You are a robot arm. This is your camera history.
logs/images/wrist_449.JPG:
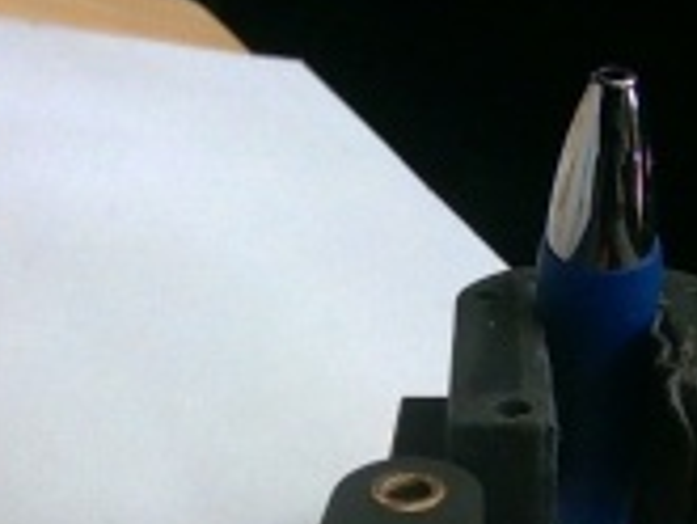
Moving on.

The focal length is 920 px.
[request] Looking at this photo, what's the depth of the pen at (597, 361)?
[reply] 8.8 centimetres
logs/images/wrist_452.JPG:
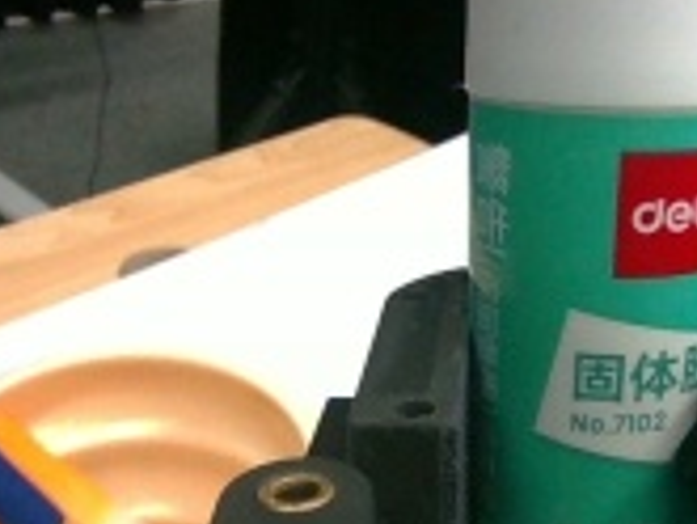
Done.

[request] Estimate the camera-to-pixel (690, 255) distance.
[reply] 8.1 centimetres
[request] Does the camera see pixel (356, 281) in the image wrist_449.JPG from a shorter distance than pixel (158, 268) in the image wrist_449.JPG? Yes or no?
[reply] no
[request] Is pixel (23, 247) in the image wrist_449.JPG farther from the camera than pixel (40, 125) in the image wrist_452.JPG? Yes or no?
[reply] no
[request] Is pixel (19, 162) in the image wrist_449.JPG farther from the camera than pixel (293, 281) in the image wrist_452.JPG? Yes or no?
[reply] no
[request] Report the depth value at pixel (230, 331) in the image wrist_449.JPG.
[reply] 35.4 centimetres
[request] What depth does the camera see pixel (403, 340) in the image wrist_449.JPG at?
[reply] 41.8 centimetres
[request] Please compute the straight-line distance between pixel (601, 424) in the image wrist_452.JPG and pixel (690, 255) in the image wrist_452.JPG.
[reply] 1.8 centimetres
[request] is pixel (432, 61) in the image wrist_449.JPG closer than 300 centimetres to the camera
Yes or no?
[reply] yes
